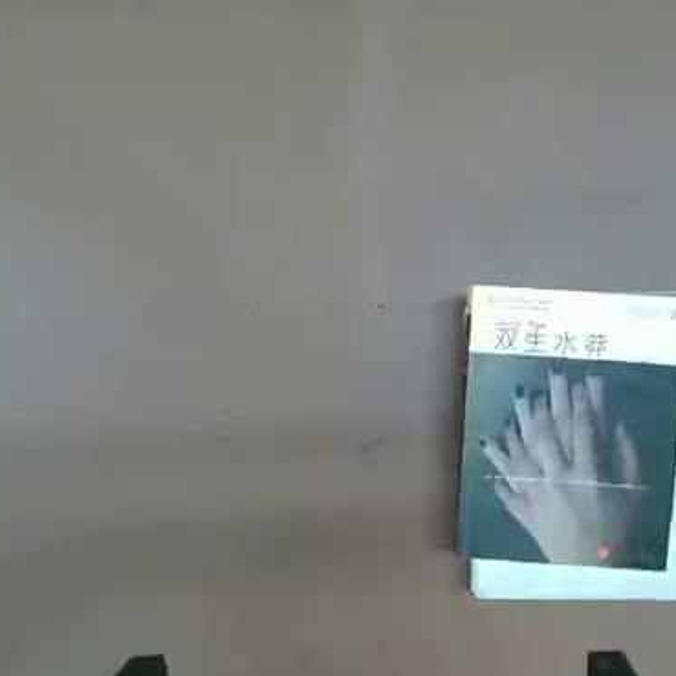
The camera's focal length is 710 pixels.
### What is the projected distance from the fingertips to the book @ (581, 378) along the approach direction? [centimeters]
38.8 centimetres.

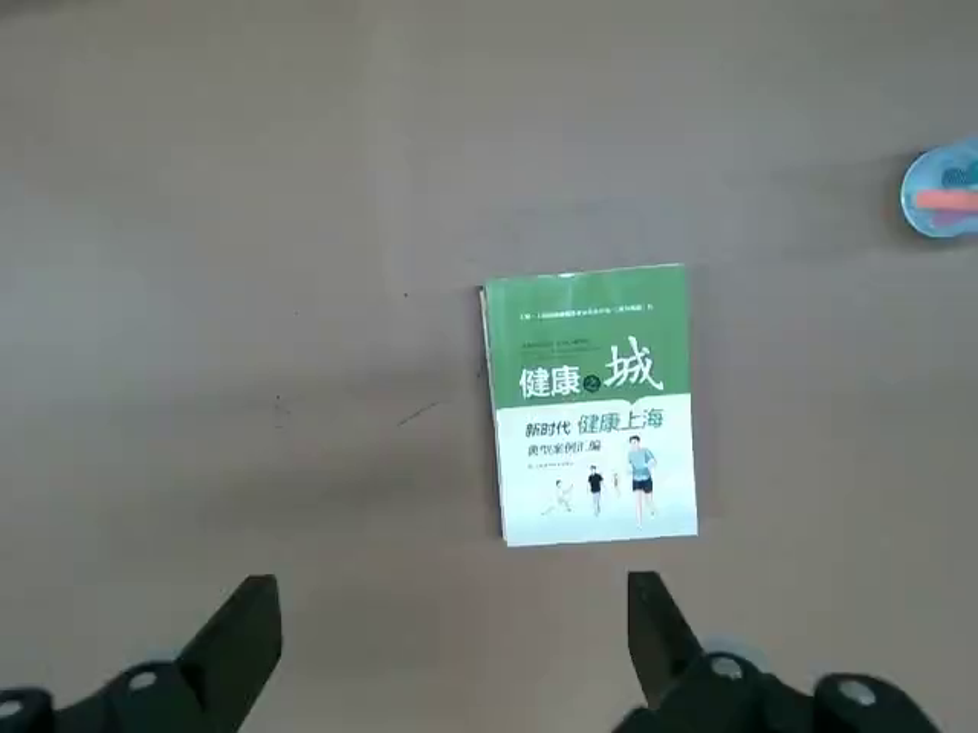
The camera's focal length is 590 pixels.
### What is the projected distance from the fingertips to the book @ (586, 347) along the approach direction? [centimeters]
36.4 centimetres.

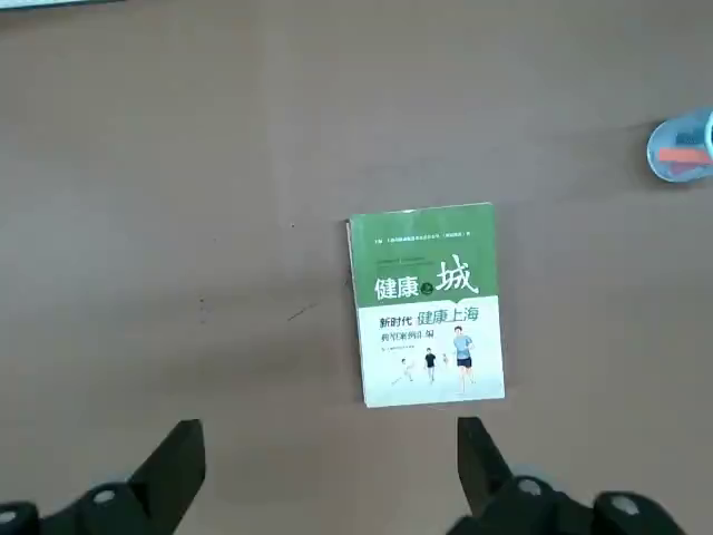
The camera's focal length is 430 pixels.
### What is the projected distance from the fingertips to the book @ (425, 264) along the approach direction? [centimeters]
37.1 centimetres.

